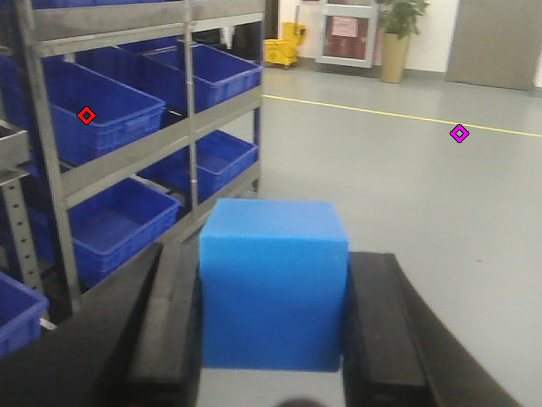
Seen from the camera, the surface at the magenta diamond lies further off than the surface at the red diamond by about 1.84 metres.
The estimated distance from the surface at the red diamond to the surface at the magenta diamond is 2.72 metres.
